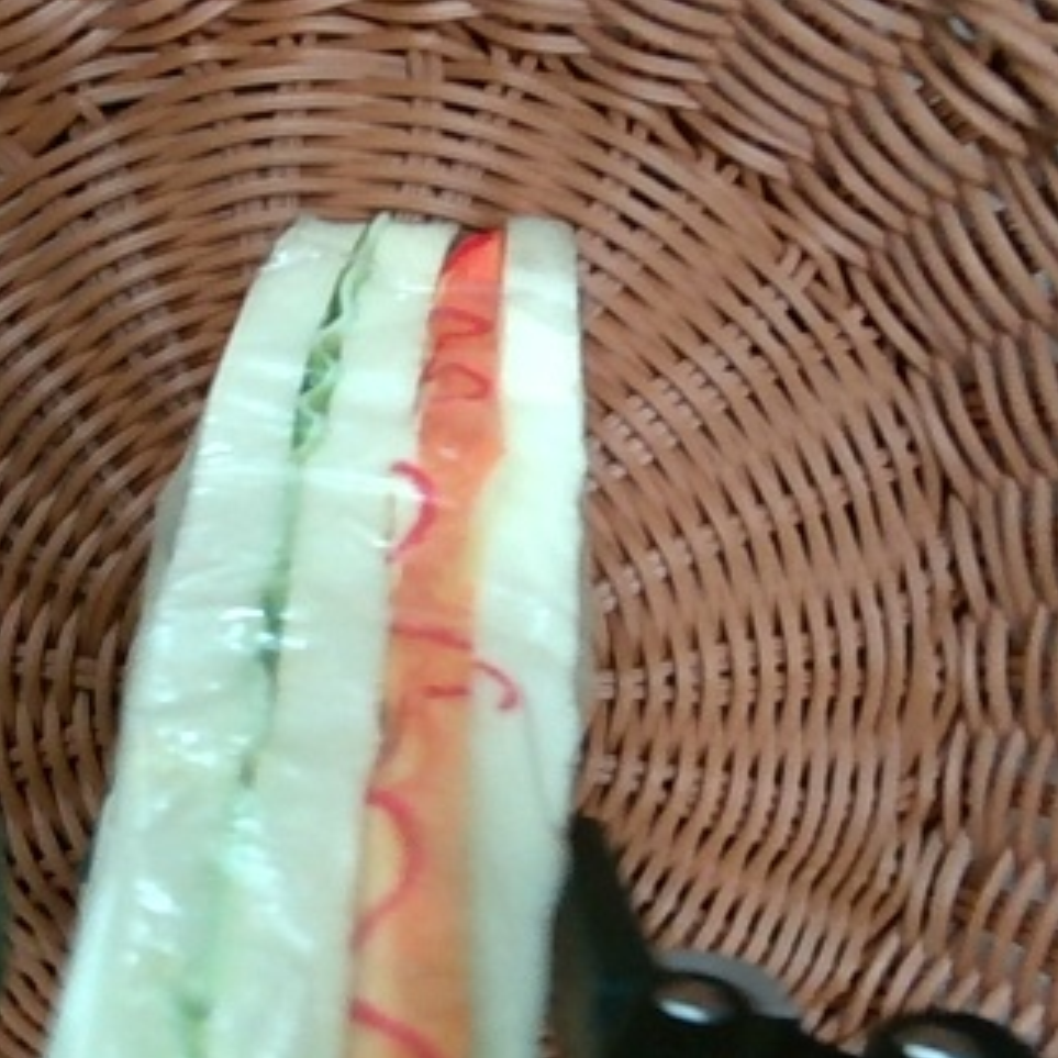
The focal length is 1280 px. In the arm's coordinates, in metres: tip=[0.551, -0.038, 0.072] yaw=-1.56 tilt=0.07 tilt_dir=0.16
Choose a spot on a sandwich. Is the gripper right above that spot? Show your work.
Sandwich: at (271, 927)
Spot straight below the gripper: (280, 864)
Gap right in the picture ≈ 0.003 m
Gap up in the picture ≈ 0.011 m (measured in the arm's xy plane; from this camera angle, the point appears below the landing spot)
Picture right, in the arm's axes = (cos(yaw), sin(yaw)) = (cos(-1.56), sin(-1.56)) = (0.011, -1.000)
Picture up, in the arm's axes = (-sin(yaw), cos(yaw)) = (1.000, 0.011)
Move = gap right * picture right + gap up * picture up = 0.003 * (0.011, -1.000) + 0.011 * (1.000, 0.011) = (0.011, -0.003) m
Target = tip + move = (0.551, -0.038) + (0.011, -0.003) = (0.562, -0.041) m
Distance to move = sqrt(0.011^2 + (-0.003)^2) = 0.011 m
Lined up (within 0.02 m)? 0.011 < 0.02, so yes
